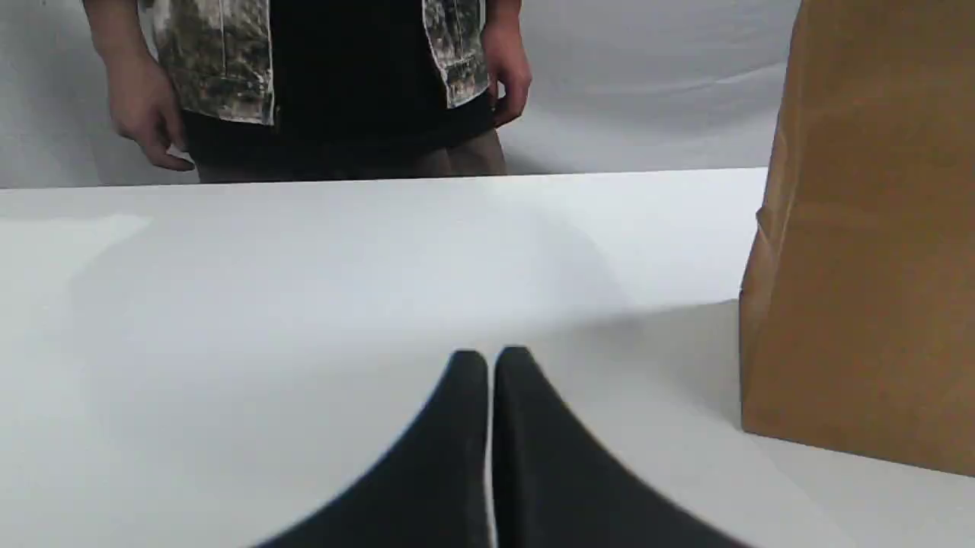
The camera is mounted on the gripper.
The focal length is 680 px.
- required lateral move for the bag at <858, 305>: Right.
- TCP to the bag at <858, 305> along tool axis: 19.7 centimetres.
